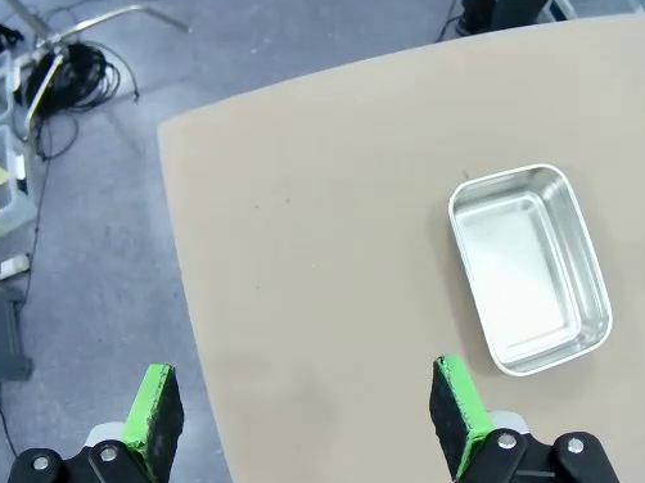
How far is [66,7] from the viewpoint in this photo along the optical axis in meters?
1.752

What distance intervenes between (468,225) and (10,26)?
8.047 ft

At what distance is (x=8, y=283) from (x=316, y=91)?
157.6 cm

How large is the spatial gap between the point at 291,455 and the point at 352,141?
0.333m

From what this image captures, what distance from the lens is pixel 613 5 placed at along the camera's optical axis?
1.451 metres

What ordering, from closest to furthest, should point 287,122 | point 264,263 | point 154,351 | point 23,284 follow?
1. point 264,263
2. point 287,122
3. point 154,351
4. point 23,284

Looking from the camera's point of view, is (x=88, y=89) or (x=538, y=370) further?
(x=88, y=89)

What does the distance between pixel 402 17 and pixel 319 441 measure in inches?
59.49

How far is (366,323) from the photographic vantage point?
1.486ft

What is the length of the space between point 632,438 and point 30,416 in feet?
5.809

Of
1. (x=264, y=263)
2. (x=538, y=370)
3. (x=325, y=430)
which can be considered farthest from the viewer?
(x=264, y=263)

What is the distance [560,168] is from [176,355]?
124.9 centimetres

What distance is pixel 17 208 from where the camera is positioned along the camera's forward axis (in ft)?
4.715

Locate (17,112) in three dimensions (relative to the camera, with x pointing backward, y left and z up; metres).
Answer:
(-1.503, 1.188, 0.508)

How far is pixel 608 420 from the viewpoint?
1.324 ft

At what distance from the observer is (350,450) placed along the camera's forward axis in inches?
16.84

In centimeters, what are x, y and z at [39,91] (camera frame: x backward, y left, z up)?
(-149.4, 108.1, 57.6)

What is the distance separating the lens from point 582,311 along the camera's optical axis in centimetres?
41.8

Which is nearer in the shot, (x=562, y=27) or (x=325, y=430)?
(x=325, y=430)

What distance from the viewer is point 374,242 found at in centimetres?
46.9

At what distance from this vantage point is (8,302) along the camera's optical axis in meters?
1.401

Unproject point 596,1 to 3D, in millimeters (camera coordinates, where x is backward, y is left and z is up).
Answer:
(-1463, -1091, 960)
